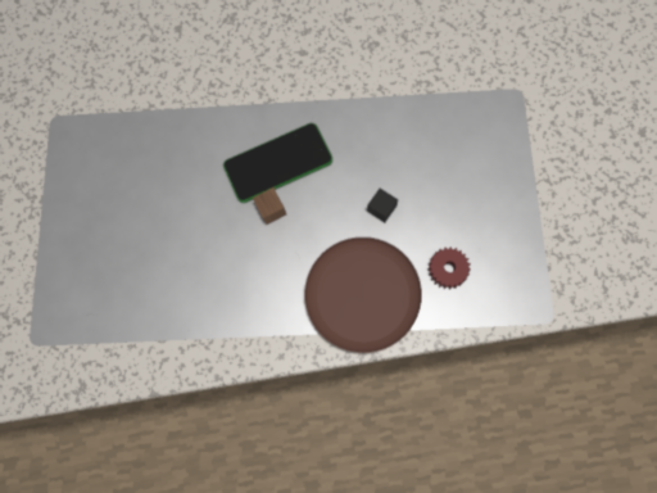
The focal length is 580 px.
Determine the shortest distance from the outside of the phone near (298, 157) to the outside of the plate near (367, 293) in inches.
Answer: 4.2
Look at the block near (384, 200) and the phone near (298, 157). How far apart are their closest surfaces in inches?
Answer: 3.0
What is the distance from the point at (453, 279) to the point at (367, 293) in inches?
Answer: 4.3
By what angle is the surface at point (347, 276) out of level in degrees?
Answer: 0
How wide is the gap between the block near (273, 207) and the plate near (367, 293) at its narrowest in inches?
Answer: 2.9
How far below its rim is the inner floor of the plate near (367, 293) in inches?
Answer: 0.5
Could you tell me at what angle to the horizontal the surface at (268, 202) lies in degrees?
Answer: 0
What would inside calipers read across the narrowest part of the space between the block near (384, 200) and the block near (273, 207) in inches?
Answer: 4.2
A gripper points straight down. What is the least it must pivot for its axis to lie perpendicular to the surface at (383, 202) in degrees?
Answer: 0
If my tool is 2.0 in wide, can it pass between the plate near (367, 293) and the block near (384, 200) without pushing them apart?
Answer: No
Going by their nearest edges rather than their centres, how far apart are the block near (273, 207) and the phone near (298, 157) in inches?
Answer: 0.3
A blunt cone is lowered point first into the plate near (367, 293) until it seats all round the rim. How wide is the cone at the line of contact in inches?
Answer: 5.7
